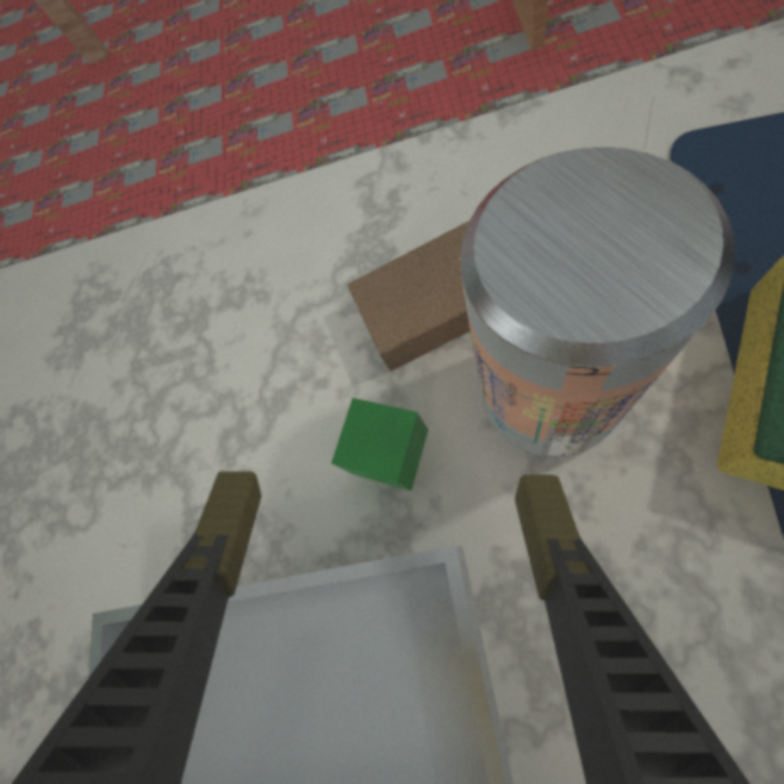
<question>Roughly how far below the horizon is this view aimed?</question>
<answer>67°.</answer>
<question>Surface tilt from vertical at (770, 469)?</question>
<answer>0°.</answer>
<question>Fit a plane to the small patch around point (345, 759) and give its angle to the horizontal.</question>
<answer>0°.</answer>
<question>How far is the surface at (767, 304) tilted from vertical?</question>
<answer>0°.</answer>
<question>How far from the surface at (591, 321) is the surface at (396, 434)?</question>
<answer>4 inches.</answer>
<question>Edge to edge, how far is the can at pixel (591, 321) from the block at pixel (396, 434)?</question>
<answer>1 inch.</answer>
